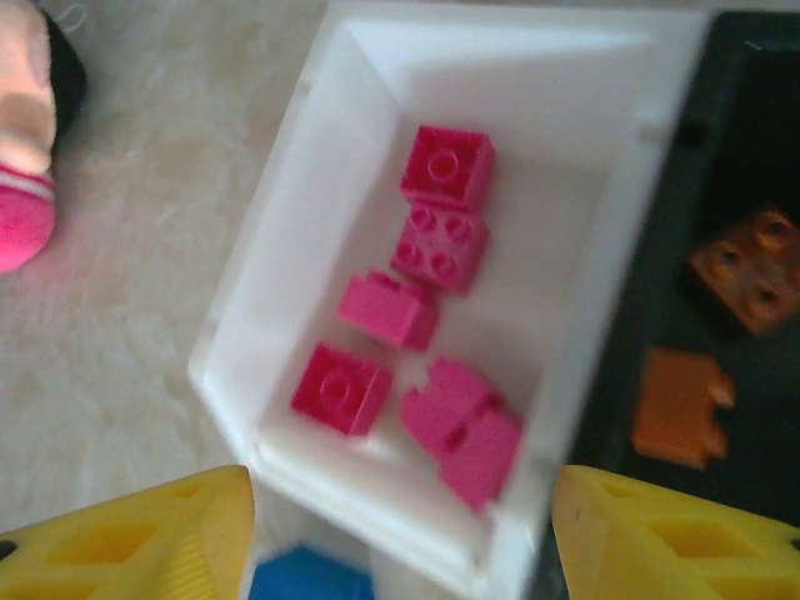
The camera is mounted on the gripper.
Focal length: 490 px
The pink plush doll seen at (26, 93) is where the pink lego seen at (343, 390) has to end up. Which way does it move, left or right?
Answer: Left.
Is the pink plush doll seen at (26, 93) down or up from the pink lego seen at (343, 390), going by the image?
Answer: Up.
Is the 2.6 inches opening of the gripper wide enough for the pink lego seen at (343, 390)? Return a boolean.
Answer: True
